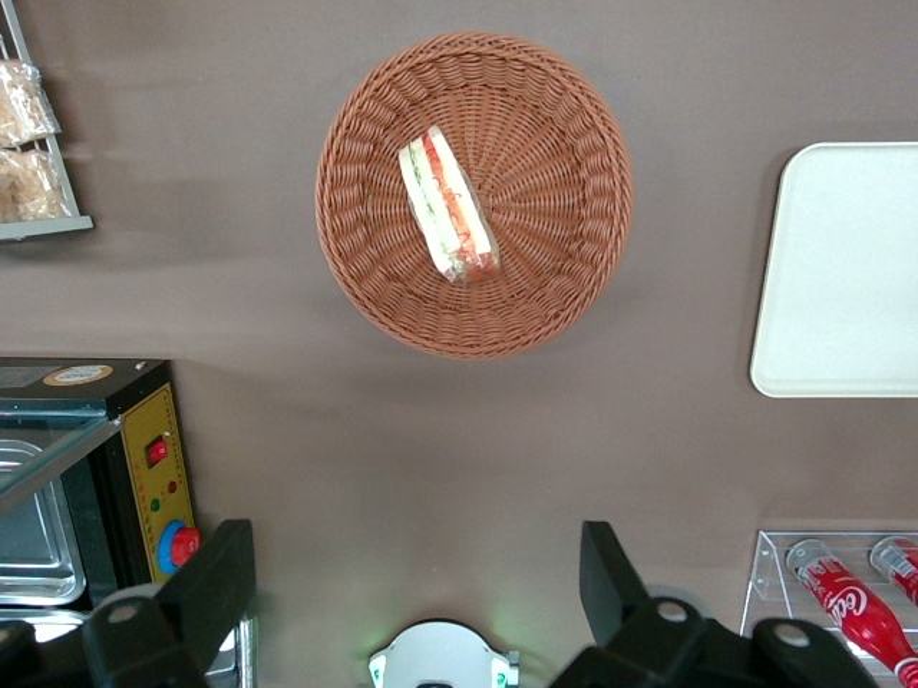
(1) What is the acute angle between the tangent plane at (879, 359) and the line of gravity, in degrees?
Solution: Roughly 90 deg
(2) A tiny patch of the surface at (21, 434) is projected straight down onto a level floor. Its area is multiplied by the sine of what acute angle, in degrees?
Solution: Roughly 80 deg
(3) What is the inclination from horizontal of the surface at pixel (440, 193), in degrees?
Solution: Roughly 43 deg
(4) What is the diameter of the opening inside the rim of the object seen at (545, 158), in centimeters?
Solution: Roughly 27.4 cm
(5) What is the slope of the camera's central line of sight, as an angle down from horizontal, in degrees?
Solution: Roughly 73 deg
